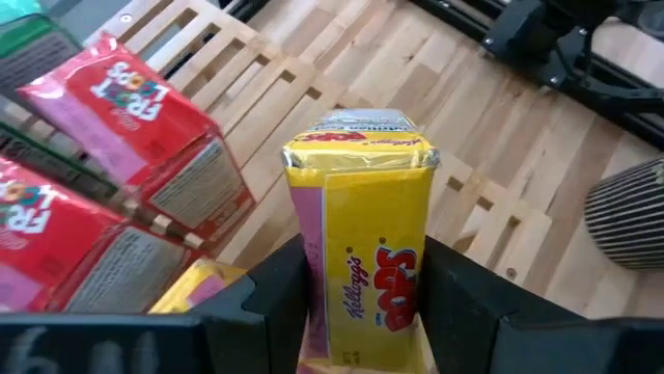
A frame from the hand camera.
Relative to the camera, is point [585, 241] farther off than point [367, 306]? yes
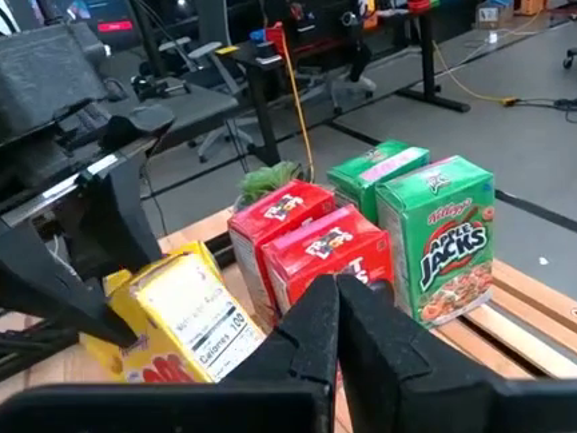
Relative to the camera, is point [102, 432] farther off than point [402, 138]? no
